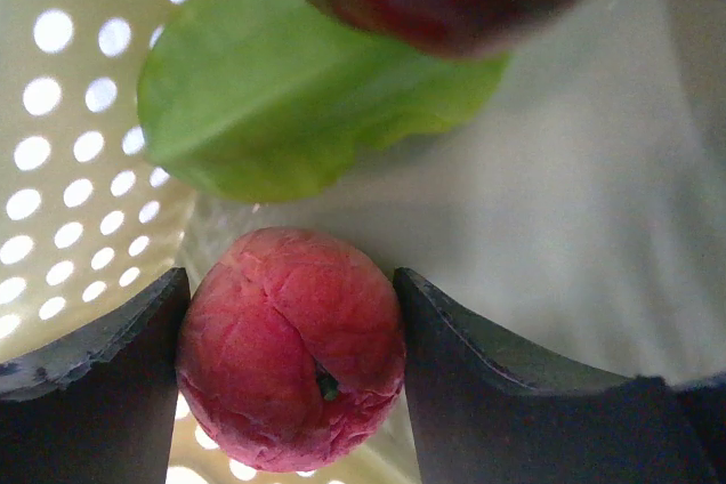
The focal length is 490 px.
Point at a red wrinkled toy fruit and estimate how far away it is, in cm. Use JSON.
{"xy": [291, 340], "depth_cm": 11.2}
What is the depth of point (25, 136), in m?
0.111
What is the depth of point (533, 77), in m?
0.122
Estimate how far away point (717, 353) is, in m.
0.118
